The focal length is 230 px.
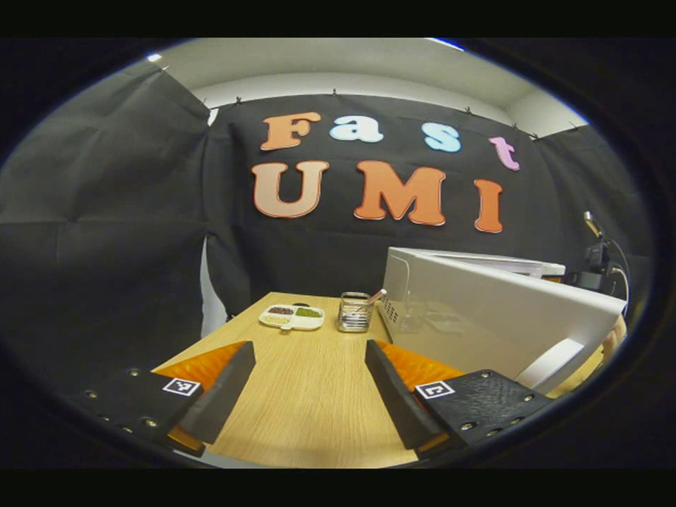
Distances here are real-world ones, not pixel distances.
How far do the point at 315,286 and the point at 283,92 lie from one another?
46.71 inches

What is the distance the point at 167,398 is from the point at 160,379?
1.8 centimetres

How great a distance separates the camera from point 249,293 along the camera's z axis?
3.237 ft

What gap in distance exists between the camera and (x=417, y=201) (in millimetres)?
857

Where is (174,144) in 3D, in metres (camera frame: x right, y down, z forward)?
(-0.663, -0.537, 0.654)

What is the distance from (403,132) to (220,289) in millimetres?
1175

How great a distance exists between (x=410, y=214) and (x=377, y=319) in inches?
19.26

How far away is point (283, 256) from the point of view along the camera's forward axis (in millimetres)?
895

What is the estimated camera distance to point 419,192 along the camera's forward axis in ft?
2.799

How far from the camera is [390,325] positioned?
508mm

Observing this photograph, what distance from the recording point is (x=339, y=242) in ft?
2.901

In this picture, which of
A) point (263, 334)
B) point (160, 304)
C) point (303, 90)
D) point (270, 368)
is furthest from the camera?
point (303, 90)

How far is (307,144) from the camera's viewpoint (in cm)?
86.0

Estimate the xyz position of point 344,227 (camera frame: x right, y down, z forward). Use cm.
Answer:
(2.8, -11.4, 87.6)

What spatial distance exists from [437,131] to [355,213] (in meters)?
0.628

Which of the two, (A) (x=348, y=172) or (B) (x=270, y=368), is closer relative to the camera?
(B) (x=270, y=368)

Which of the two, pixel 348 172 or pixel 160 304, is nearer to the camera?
pixel 160 304

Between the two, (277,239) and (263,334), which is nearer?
(263,334)

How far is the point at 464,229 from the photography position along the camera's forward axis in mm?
865

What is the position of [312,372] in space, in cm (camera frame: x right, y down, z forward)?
(-3.7, 23.4, 33.8)

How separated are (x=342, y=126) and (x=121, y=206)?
0.938 meters

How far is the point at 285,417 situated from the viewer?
0.701ft

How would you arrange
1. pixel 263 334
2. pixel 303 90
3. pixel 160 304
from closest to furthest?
pixel 263 334 < pixel 160 304 < pixel 303 90
